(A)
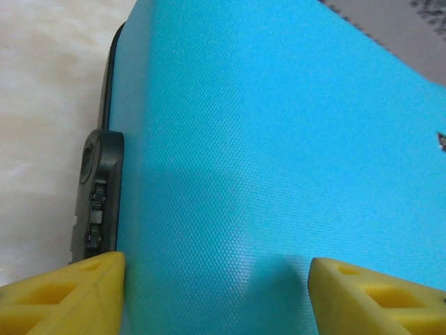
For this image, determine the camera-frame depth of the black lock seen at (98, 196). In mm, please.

107 millimetres

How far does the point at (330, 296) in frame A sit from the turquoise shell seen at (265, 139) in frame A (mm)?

62 millimetres

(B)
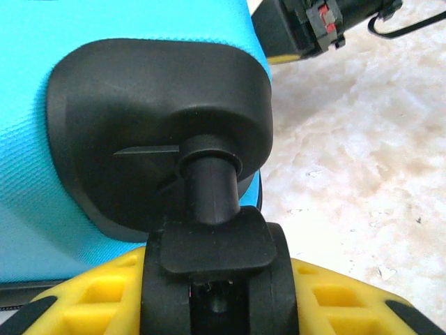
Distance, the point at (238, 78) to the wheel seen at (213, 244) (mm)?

47 millimetres

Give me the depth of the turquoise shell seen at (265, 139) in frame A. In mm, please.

114 millimetres

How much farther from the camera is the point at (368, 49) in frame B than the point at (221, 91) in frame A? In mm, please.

303 millimetres

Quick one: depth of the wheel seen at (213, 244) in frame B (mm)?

71 millimetres

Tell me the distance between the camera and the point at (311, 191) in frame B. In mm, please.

295 millimetres

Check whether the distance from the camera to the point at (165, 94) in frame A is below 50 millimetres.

no

